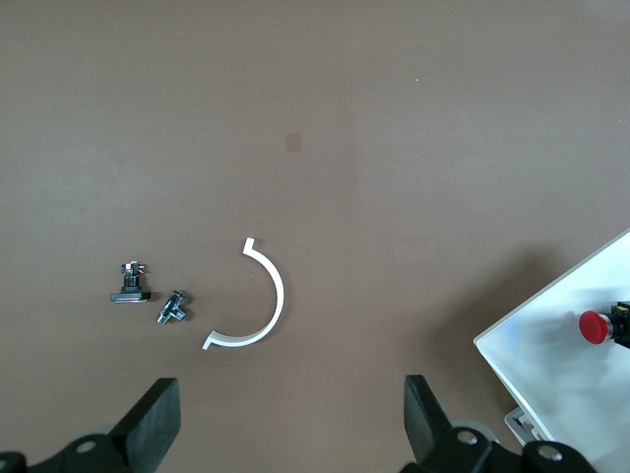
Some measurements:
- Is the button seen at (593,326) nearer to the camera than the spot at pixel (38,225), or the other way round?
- The button seen at (593,326), I think.
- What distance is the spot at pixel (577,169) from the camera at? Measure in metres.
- Somewhere near 0.592 m.
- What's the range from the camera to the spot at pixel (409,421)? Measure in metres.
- The camera is 0.141 m from the spot at pixel (409,421).
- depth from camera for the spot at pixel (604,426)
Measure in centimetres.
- I'd say 48.3 cm.
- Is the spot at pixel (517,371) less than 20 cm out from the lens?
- no
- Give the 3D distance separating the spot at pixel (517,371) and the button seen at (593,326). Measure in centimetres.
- About 10.3 cm.
